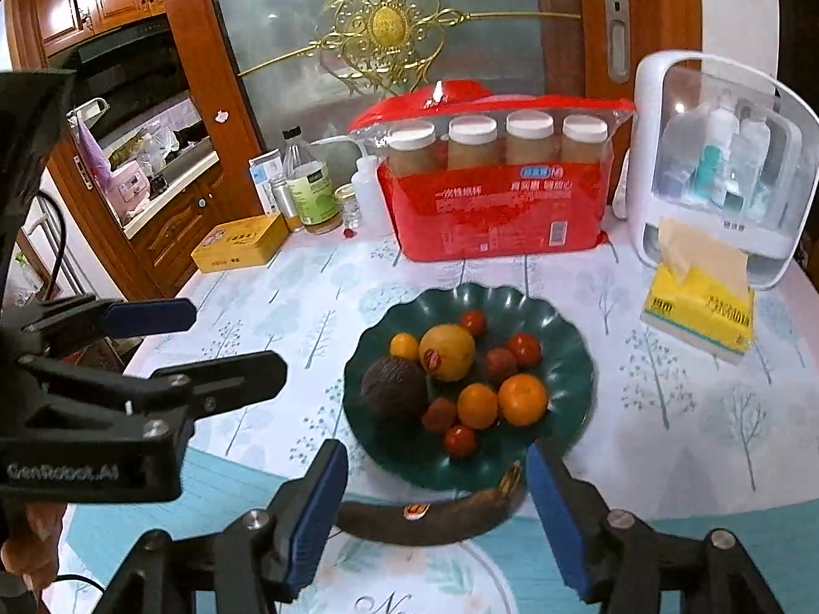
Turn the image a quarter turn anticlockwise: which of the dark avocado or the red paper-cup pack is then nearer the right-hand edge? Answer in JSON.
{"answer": "the dark avocado"}
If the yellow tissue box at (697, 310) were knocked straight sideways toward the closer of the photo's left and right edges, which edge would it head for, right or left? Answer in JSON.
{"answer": "right"}
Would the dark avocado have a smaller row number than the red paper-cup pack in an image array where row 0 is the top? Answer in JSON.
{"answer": "no"}
